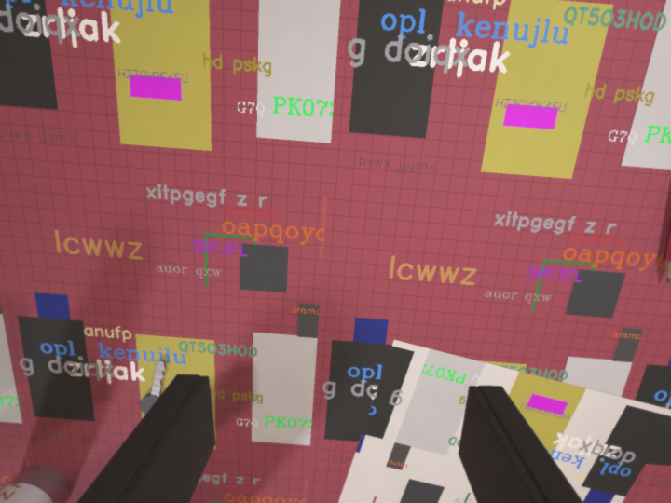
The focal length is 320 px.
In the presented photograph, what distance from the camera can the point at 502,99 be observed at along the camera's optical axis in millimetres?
183

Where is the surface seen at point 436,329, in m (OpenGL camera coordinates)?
(0.068, -0.053, -0.217)

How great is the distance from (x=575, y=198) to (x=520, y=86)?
7.5 cm

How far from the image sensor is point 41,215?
0.203 metres

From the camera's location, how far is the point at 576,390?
22.6cm

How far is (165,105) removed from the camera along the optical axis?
18.7 centimetres

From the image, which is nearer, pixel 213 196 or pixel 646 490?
pixel 213 196

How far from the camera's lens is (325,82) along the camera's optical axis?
0.599ft

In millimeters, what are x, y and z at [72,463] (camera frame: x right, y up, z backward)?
(-204, -164, -249)

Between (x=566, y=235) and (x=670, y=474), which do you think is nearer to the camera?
(x=566, y=235)

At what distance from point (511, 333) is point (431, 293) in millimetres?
62

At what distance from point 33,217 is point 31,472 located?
197 mm

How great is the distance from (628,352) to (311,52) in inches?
11.06

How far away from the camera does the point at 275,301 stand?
214mm

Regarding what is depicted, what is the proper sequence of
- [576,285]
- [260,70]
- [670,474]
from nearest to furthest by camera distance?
[260,70] < [576,285] < [670,474]

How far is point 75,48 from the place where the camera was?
0.181 metres

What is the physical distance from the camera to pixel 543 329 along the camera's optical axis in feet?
0.707
